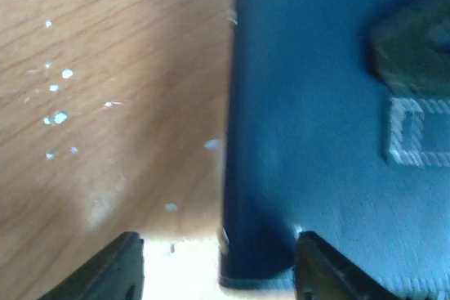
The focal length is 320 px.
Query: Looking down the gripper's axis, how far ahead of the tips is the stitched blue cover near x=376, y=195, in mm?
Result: Measured along the approach axis, the fingertips are short of the stitched blue cover near x=376, y=195 by 11 millimeters.
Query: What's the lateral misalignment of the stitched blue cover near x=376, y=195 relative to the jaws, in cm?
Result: The lateral shift required before the jaws line up with the stitched blue cover near x=376, y=195 is 5.0 centimeters right.
